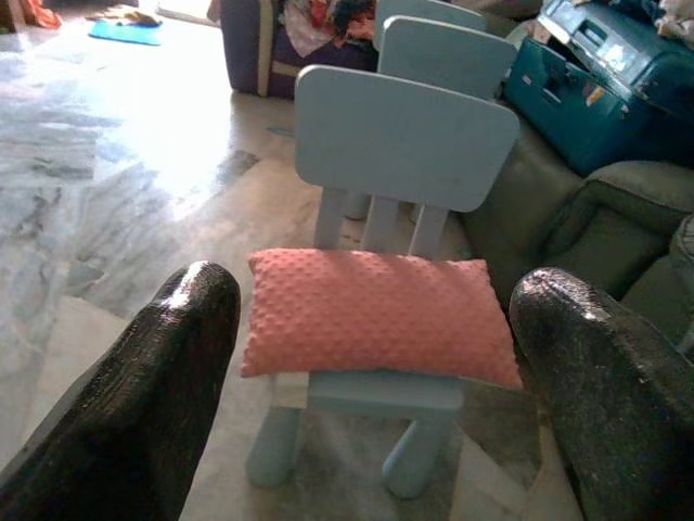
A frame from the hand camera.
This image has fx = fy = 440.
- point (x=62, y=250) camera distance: 43 inches
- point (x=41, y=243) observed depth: 44 inches
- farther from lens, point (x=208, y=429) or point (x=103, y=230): Point (x=103, y=230)
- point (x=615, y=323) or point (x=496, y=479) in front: Point (x=615, y=323)
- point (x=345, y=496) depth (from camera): 32 inches
